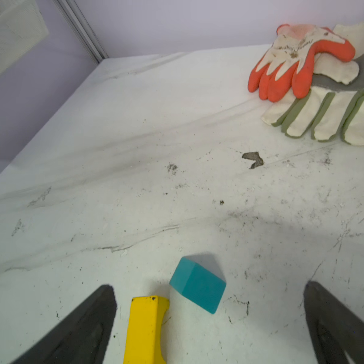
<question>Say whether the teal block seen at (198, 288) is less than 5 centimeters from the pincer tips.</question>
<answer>no</answer>
